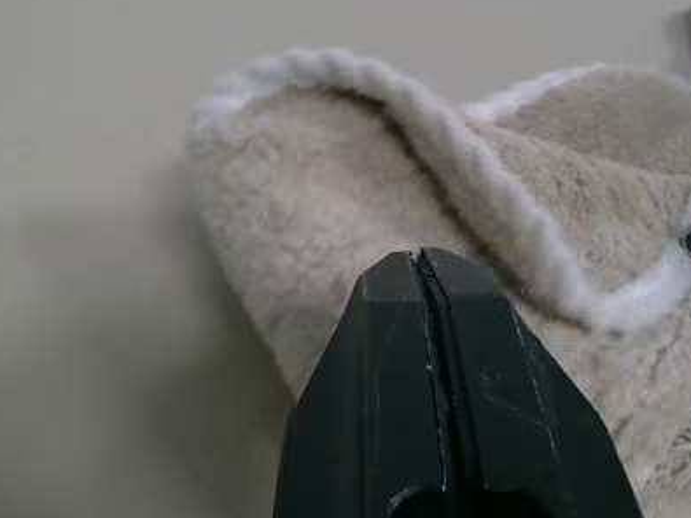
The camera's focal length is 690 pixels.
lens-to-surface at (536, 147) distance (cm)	16.0
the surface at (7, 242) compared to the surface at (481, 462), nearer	surface at (481, 462)
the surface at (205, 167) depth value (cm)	13.5
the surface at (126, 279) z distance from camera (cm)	16.8
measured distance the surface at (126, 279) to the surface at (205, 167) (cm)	4.8
